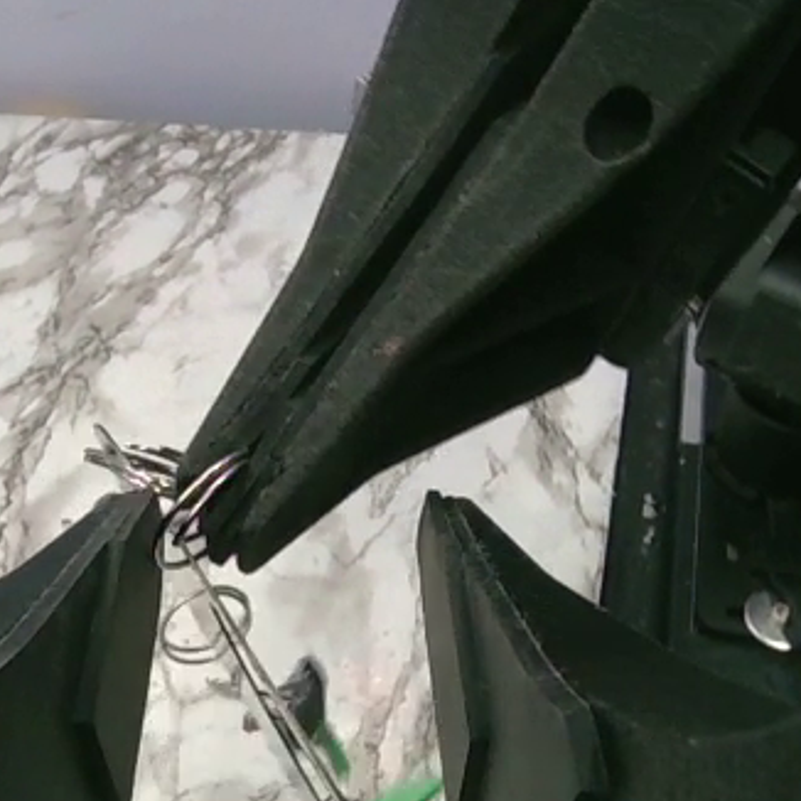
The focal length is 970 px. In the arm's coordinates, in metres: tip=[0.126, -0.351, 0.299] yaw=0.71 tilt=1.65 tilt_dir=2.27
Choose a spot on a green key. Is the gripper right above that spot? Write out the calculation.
Green key: pixel (401, 799)
Spot straight below the gripper: (291, 519)
Offset right in the image ≈ 0.003 m
Offset up in the image ≈ 0.068 m (as if seen from straight overhead; perspective puts the point's pixel below the landing spot)
Image right, in the arm's axes = (cos(yaw), sin(yaw)) = (cos(0.71), sin(0.71)) = (0.758, 0.652)
Image up, in the arm's axes = (-sin(yaw), cos(yaw)) = (-0.652, 0.758)
Move = offset right · image right + offset up · image up = 0.003 · (0.758, 0.652) + 0.068 · (-0.652, 0.758) = (-0.042, 0.054) m
Target = tip + move = (0.126, -0.351) + (-0.042, 0.054) = (0.084, -0.297) m
Length of the move = √((-0.042)² + 0.054²) = 0.068 m
Lined up (within 0.02 m)? 0.068 ≥ 0.02, so no
